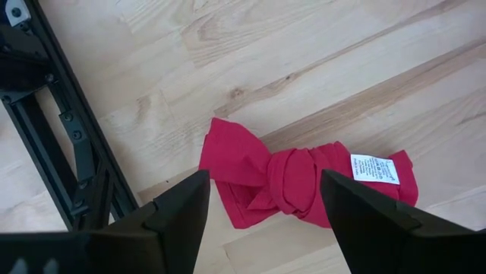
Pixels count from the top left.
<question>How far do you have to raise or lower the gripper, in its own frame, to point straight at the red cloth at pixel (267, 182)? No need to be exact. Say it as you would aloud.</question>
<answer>six centimetres down</answer>
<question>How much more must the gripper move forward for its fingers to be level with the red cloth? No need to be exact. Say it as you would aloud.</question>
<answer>eleven centimetres</answer>
